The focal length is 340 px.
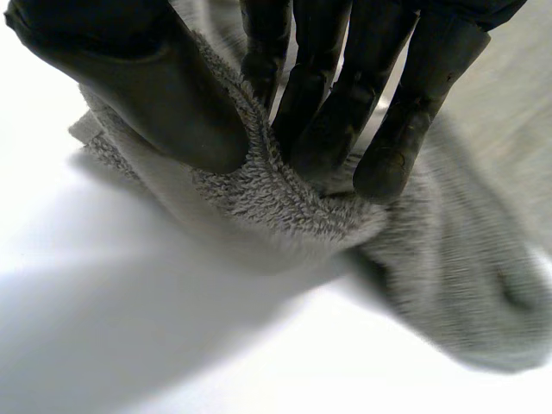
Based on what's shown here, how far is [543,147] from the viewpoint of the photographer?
0.54 metres

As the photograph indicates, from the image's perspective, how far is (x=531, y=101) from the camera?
0.55 metres

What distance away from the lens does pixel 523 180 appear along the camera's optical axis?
0.56 m

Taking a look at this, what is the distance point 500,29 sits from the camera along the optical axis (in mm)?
573

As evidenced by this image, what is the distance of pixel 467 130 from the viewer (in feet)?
2.02

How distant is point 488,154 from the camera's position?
1.959 ft

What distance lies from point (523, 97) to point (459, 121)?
3.96 inches

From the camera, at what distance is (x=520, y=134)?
565mm

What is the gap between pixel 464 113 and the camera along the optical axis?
0.62 m

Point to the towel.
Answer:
(268, 198)

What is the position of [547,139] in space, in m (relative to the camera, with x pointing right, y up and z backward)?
(0.441, 0.104, -0.541)

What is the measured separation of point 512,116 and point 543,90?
5.3cm

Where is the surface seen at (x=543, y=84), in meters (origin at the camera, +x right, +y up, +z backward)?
(0.434, 0.193, -0.540)

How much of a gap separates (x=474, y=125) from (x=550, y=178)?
146 millimetres
